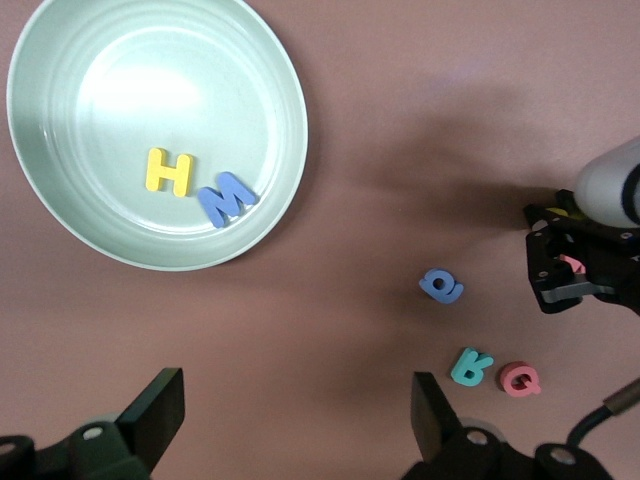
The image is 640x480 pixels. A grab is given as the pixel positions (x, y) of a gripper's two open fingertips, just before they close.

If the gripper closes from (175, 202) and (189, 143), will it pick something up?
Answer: Yes

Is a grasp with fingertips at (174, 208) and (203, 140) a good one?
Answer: Yes

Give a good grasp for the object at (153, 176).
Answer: [[141, 208], [208, 135]]

